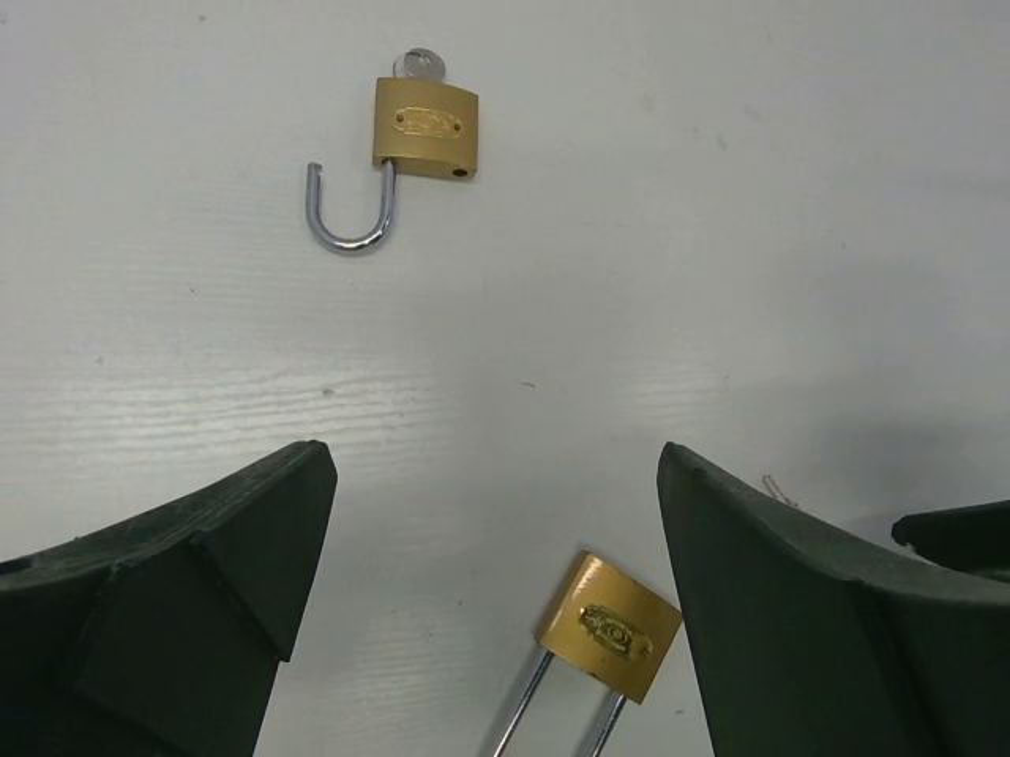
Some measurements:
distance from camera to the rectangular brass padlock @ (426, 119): 28.0 cm
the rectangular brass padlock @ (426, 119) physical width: 4.7 cm
